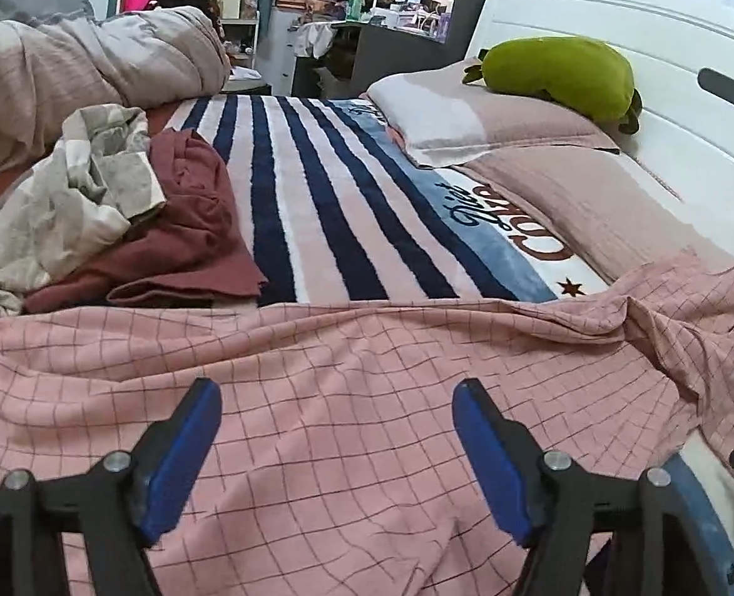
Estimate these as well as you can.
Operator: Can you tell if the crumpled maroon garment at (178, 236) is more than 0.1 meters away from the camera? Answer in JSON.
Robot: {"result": true}
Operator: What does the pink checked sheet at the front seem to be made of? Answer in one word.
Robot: Fabric
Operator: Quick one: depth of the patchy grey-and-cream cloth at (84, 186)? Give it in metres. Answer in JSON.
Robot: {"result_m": 0.210}
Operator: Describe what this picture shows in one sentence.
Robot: Two gripper jaws with blue pads reach over an untidy bed covered with bedding and clothes, with a cluttered room behind it.
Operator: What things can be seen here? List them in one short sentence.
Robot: There are two pillows, a green plush, crumpled clothes, a striped blanket, a pink checked sheet, a rolled-up duvet and a white headboard.
